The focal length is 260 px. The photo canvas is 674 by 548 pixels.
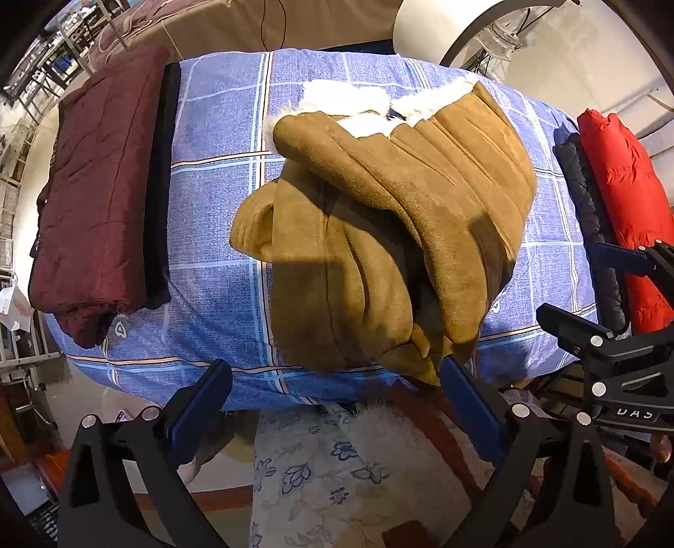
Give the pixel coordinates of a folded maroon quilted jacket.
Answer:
(97, 202)

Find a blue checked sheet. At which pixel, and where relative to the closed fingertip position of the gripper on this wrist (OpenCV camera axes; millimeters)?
[211,211], offset (-184, -140, 205)

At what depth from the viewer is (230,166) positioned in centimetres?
34.4

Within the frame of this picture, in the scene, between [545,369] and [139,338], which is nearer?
[139,338]

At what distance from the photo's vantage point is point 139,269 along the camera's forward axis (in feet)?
0.786

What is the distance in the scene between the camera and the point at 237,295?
32.9cm

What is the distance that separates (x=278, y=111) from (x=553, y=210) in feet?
1.897

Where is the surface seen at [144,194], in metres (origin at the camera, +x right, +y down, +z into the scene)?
(-0.251, -0.115, 0.253)

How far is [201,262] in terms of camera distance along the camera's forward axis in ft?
1.083

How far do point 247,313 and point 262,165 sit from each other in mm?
219

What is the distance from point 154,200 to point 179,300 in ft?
0.514

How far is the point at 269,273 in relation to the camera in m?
0.338

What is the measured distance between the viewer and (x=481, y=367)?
362 mm

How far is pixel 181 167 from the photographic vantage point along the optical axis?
0.333 m

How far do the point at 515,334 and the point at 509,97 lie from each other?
55.3cm

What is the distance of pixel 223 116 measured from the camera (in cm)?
34.4

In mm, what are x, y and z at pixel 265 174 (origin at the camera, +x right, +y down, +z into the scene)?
(-107, -161, 349)

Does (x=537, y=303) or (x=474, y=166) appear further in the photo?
(x=537, y=303)
